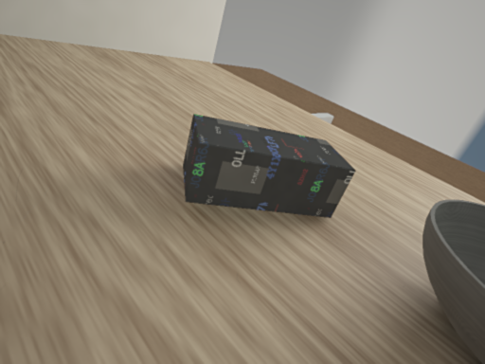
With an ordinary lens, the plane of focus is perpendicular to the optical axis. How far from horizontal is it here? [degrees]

61°

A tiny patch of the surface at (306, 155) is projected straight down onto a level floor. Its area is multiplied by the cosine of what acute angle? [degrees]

0°

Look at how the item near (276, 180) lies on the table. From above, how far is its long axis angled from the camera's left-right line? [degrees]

12°

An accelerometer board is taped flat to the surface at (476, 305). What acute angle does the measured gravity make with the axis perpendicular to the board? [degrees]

72°

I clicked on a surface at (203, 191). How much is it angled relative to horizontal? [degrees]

90°

